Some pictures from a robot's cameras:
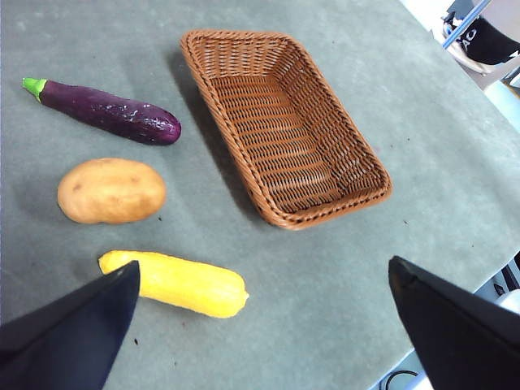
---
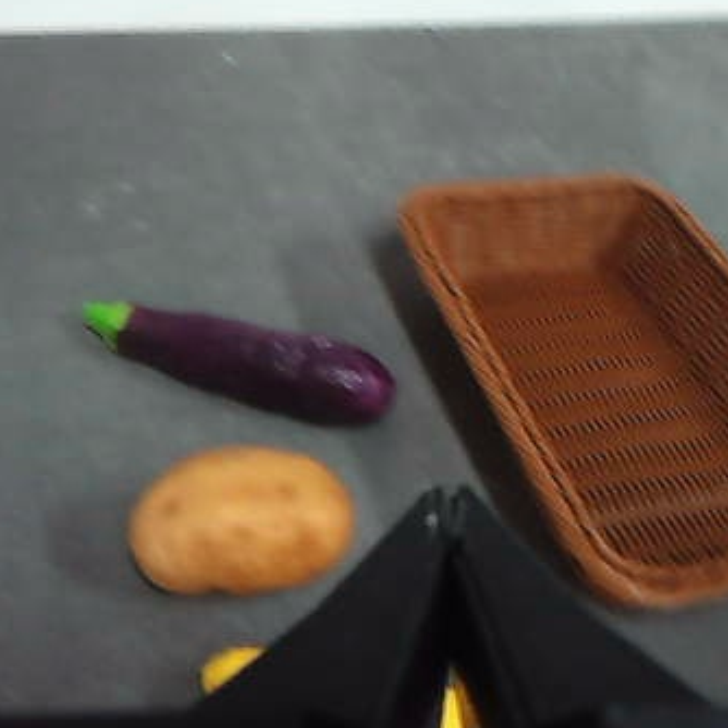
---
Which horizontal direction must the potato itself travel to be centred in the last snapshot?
Right
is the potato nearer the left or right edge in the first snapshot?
Left
